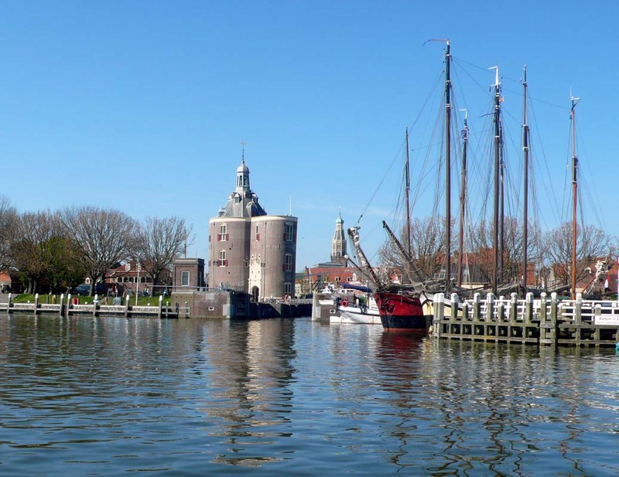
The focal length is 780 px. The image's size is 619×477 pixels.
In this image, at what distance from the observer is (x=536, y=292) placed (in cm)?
6216

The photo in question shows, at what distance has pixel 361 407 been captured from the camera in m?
19.9

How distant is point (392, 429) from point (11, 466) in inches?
307

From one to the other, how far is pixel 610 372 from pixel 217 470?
66.9 ft

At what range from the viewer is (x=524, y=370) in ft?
97.4

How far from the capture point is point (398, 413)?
19109 mm

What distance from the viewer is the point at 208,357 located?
113 ft

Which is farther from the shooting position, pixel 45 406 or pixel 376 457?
pixel 45 406

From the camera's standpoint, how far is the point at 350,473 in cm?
1331

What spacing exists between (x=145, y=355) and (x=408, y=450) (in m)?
21.9

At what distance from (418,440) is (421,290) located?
43041 millimetres

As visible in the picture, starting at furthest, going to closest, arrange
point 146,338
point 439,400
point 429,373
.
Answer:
point 146,338
point 429,373
point 439,400

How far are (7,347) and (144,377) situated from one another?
1512 centimetres

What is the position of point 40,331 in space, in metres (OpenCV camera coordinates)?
(-18.03, 6.23, 52.62)

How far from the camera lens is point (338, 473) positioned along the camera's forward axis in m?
13.3

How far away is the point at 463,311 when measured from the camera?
48500 mm

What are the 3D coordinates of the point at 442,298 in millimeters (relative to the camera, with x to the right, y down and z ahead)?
(8434, 3836, 49875)

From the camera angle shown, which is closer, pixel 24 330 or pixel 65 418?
pixel 65 418

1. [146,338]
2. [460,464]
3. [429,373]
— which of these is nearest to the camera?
[460,464]

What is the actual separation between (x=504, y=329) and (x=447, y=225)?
11729mm

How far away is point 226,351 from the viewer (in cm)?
3862

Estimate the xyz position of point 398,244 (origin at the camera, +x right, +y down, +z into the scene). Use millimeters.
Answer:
(6580, 460, 58281)

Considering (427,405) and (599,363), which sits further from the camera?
(599,363)
